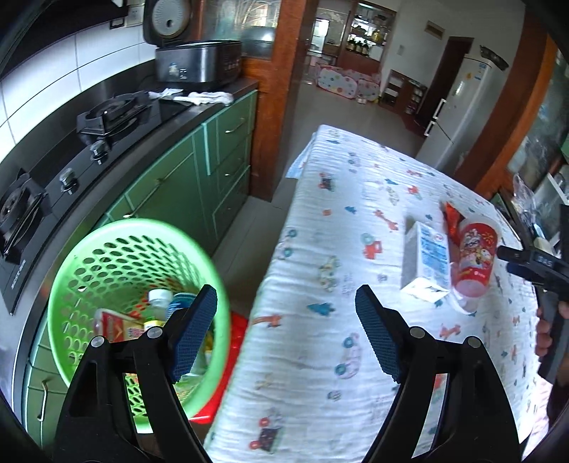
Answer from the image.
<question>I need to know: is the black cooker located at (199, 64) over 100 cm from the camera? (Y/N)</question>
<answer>N</answer>
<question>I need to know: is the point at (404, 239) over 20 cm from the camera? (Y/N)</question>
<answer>Y</answer>
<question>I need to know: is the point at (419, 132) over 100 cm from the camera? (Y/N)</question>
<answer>Y</answer>
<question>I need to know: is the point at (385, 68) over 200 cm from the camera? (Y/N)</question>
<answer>Y</answer>
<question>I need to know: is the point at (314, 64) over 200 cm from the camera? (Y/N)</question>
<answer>Y</answer>
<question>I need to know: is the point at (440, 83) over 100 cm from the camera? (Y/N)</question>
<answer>Y</answer>
